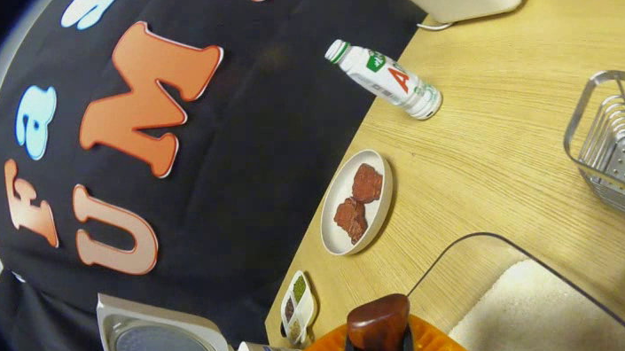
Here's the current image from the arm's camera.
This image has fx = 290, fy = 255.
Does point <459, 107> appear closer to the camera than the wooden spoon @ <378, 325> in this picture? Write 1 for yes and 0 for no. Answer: 0
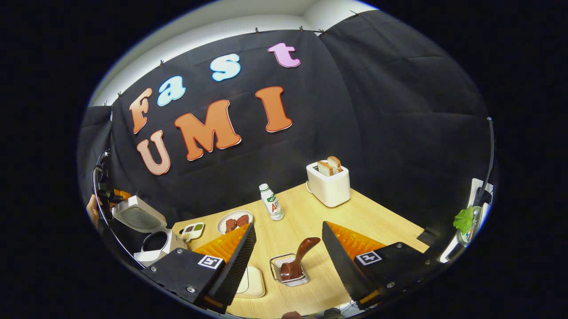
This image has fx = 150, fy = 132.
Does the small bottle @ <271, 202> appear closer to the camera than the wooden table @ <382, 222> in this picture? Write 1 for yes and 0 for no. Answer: 0
